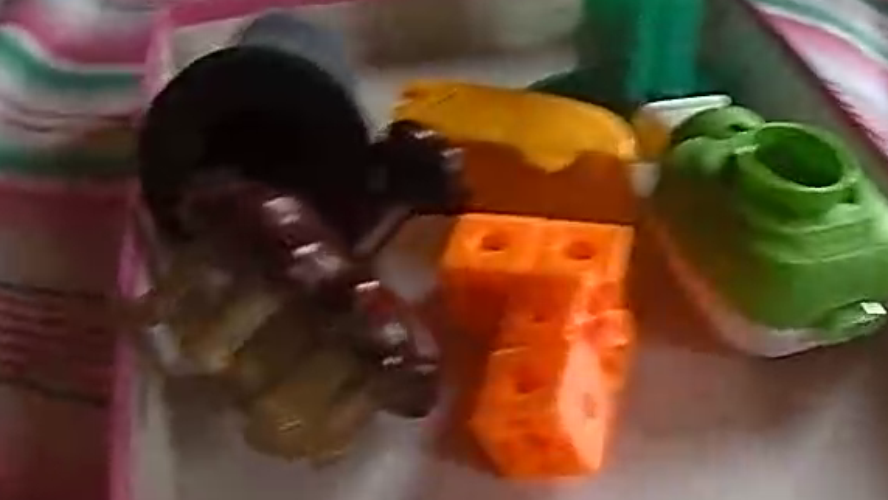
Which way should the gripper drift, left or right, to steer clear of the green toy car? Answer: left
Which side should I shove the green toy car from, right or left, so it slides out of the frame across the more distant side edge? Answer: right
